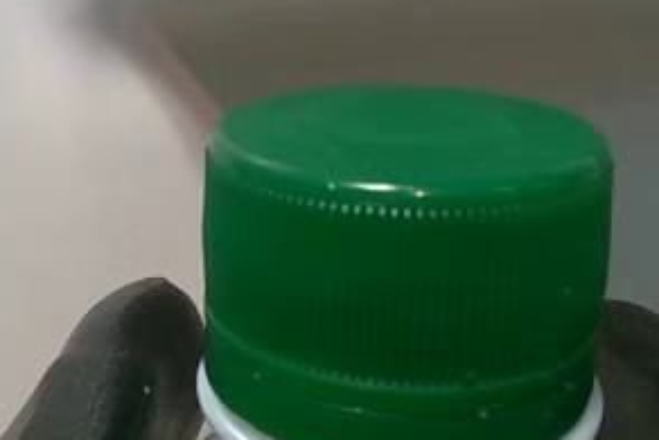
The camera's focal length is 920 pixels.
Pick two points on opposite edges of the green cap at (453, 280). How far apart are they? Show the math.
Real size ~ 3.0 cm
Opposite edges: (205, 269), (604, 287)
Size in pixels = sqrt((604 - 205)**2 + (287 - 269)**2) = 399 px
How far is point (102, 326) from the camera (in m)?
0.082
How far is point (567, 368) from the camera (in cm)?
6.8
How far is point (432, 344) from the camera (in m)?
0.062
